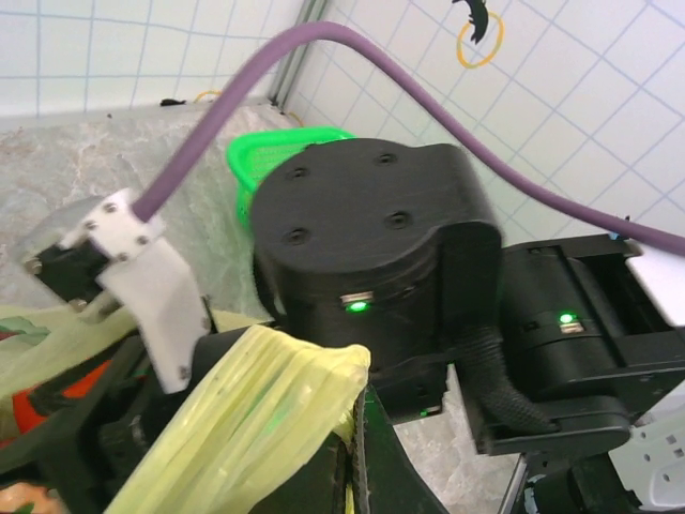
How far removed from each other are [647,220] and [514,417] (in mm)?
602

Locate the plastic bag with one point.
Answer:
(256, 413)

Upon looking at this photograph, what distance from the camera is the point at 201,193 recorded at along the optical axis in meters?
0.575

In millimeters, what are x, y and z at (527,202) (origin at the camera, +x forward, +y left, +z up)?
(682, -303, 92)

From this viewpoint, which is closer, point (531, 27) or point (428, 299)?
point (428, 299)

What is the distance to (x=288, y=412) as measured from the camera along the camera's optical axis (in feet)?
0.280

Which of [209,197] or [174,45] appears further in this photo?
[174,45]

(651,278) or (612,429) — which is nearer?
(612,429)

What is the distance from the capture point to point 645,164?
57.7 cm

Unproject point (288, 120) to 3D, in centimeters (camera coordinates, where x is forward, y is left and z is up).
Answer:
(81.9, 10.3, 27.1)

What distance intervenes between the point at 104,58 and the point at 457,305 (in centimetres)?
63.4

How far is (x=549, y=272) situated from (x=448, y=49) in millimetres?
611

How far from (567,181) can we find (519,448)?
59.6cm

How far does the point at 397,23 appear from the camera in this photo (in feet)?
2.309

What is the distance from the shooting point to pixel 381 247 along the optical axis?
104 mm

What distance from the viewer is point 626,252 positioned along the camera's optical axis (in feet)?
0.586

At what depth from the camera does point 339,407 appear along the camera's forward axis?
0.078m

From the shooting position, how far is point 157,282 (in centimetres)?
15.6
